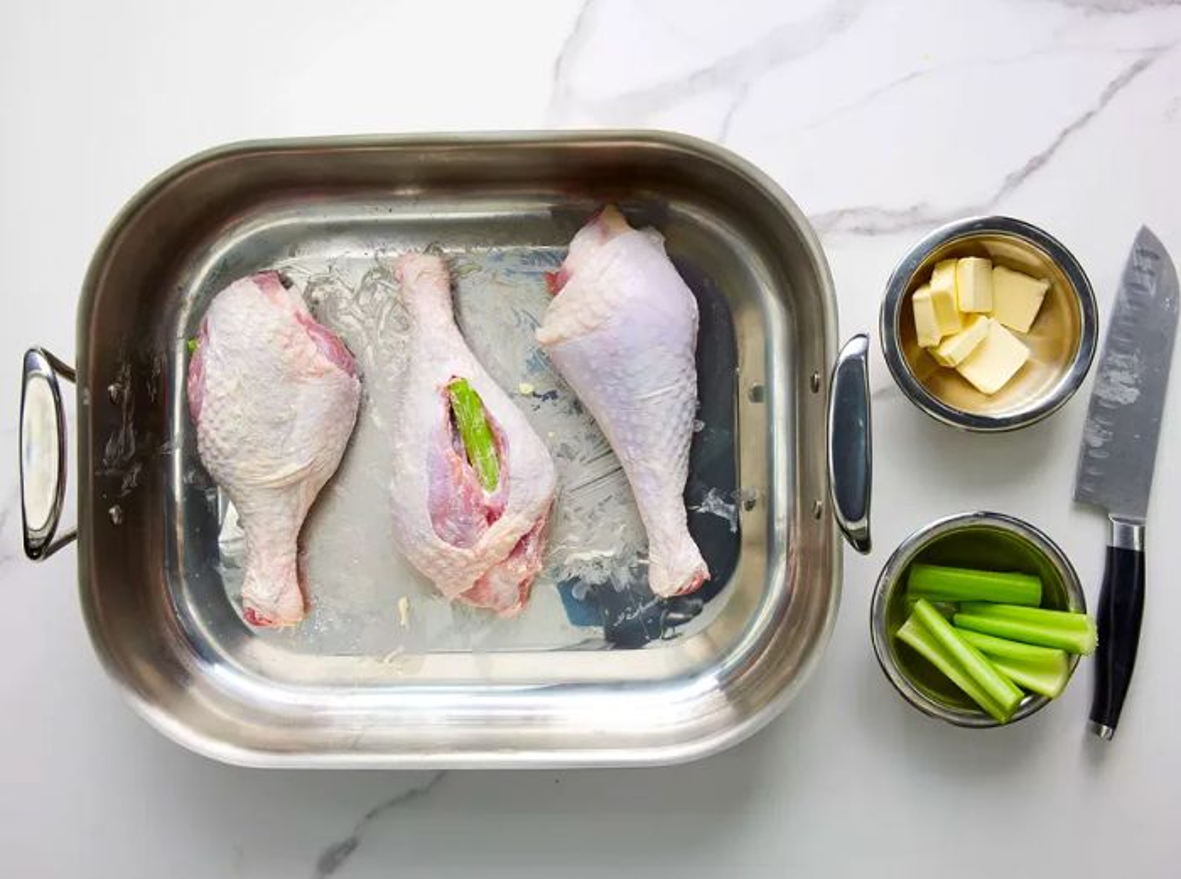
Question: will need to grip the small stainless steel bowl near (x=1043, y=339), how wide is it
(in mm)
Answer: approximately 120 millimetres

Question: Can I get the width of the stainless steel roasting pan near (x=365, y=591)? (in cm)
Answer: approximately 49.6 centimetres

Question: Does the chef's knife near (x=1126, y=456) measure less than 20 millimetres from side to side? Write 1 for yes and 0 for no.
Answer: 0

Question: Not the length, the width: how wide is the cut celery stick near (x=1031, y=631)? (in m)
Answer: approximately 0.020 metres

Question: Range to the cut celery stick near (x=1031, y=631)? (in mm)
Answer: approximately 823 millimetres

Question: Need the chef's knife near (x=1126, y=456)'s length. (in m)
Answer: approximately 0.293 metres

